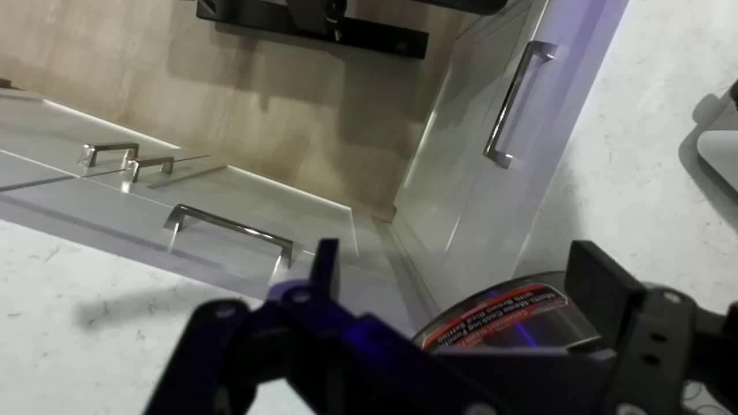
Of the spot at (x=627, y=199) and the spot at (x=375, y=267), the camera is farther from the spot at (x=375, y=267).
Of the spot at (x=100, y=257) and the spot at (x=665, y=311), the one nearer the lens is the spot at (x=665, y=311).
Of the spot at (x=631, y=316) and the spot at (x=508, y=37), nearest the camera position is the spot at (x=631, y=316).
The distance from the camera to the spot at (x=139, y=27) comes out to 1169 mm.
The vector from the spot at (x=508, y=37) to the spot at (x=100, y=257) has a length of 641 mm.
